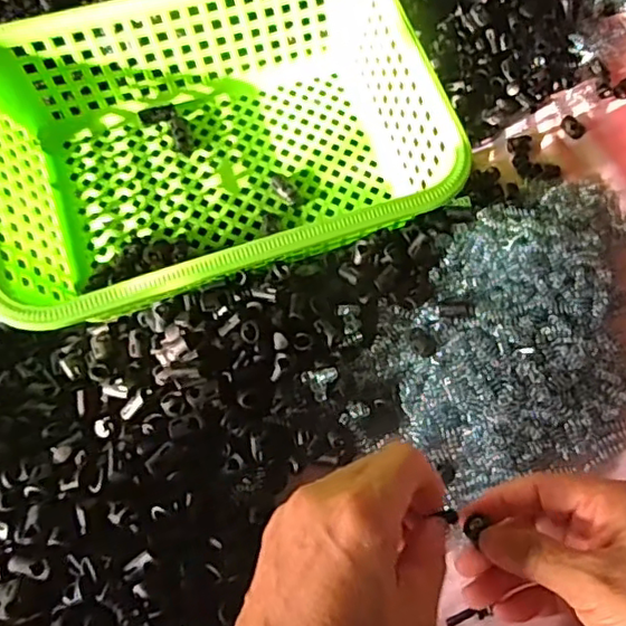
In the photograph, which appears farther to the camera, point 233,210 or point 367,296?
point 233,210

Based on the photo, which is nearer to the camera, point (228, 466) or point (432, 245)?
point (228, 466)

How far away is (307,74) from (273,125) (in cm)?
5.5

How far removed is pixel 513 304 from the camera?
402mm

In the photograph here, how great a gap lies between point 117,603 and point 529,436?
0.792 feet

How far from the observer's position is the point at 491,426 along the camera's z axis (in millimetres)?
375

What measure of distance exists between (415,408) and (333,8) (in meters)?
0.311

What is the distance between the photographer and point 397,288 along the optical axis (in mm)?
421

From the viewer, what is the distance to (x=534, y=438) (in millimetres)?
371

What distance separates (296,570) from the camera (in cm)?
24.6

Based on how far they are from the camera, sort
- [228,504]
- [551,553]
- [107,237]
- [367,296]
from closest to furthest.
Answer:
[551,553] → [228,504] → [367,296] → [107,237]

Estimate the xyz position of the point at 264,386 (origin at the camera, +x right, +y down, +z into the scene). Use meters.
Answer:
(-0.027, 0.044, 0.393)

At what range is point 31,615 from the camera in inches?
13.61

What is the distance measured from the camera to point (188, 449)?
375 millimetres

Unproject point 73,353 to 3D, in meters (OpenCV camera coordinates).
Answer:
(-0.151, 0.026, 0.437)

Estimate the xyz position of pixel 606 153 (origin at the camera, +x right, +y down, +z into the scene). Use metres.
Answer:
(0.238, -0.129, 0.480)

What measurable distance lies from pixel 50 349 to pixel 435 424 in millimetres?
258

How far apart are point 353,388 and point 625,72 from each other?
1.271 ft

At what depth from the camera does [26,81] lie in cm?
46.9

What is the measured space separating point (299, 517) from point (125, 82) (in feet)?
1.215

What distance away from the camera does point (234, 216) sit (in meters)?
0.473

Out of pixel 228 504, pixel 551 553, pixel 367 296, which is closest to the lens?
pixel 551 553

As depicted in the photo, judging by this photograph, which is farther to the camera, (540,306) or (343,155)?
(343,155)
